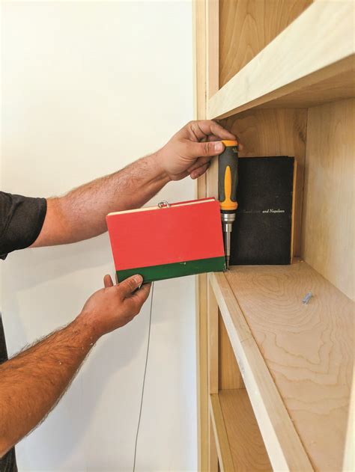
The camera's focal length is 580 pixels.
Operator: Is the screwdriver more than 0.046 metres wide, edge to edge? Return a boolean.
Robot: False
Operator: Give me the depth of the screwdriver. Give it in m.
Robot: About 1.02 metres.
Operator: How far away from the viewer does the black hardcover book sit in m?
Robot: Approximately 1.06 metres.
